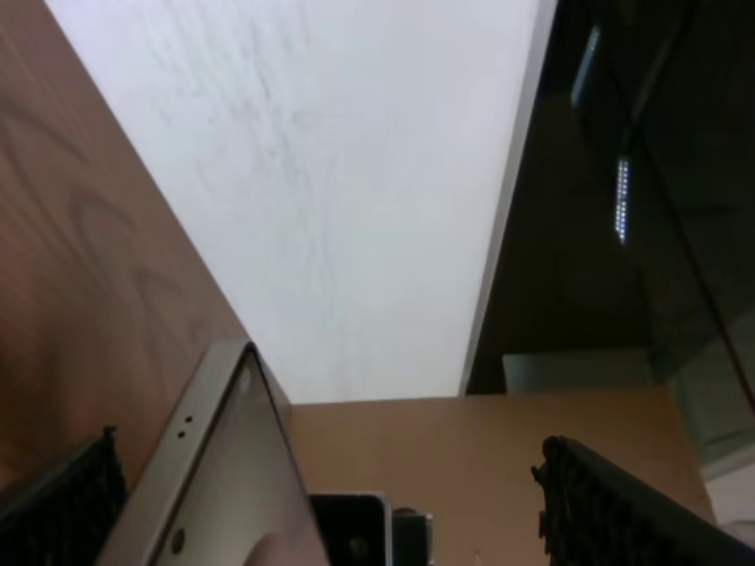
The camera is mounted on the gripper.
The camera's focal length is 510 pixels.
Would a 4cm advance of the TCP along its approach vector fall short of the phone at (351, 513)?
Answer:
yep
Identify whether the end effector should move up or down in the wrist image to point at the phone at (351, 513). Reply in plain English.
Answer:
Move down in the image.
